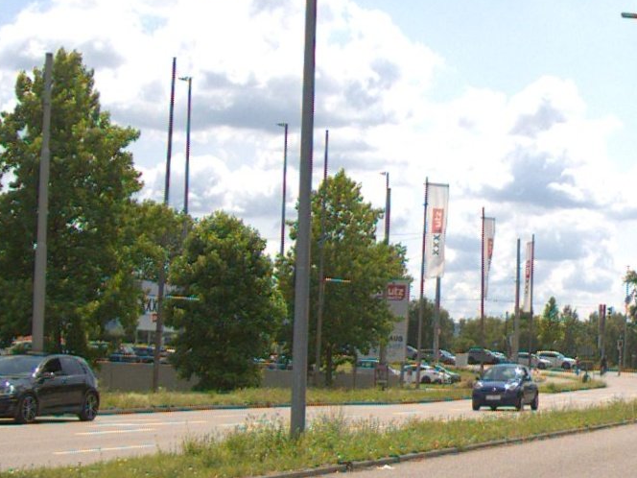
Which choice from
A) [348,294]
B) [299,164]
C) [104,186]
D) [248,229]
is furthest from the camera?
[348,294]

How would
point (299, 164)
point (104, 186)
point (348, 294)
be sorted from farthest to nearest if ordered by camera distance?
1. point (348, 294)
2. point (104, 186)
3. point (299, 164)

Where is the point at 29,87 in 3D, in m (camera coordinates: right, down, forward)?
(-9.05, -4.51, 50.70)

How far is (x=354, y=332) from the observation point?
73.1 metres

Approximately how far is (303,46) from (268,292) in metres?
42.7

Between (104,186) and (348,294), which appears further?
(348,294)

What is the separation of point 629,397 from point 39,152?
843 inches

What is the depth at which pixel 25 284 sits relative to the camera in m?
47.8

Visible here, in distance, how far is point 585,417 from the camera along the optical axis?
34629 mm

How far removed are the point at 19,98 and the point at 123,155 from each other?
11.9ft

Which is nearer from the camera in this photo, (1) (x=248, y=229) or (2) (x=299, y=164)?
(2) (x=299, y=164)

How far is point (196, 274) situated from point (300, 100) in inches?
1664

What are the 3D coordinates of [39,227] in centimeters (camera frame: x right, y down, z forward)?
(-820, -31, 4743)

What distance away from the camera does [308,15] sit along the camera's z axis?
20449mm

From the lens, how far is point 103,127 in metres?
49.9

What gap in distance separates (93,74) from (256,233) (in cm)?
1364

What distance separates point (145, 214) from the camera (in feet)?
169

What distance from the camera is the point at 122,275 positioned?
4947cm

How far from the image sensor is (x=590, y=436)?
29.8 meters

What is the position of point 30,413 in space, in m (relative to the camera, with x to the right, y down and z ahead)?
(-5.99, 3.49, 33.19)

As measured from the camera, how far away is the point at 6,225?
49864 millimetres

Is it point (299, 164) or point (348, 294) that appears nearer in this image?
point (299, 164)

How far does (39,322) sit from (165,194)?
33.0ft
